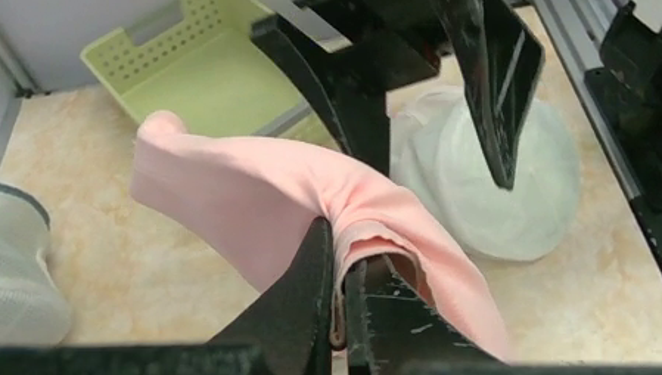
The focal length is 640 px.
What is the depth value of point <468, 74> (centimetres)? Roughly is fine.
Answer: That's 30 cm.
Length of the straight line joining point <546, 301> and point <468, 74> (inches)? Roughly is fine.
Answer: ~13 in
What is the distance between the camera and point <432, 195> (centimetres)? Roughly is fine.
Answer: 58 cm.
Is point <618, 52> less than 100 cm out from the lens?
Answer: yep
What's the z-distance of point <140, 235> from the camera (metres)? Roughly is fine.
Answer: About 0.70 m from the camera.
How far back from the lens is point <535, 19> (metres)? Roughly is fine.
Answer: Close to 0.80 m.
